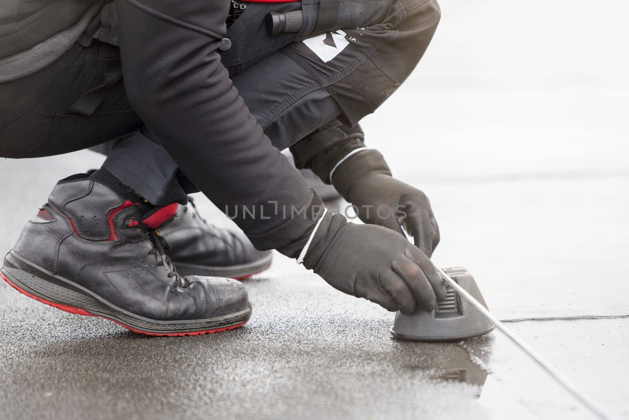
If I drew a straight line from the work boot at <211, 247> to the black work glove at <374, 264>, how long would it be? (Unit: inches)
15.5
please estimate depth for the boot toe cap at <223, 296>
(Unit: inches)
45.0
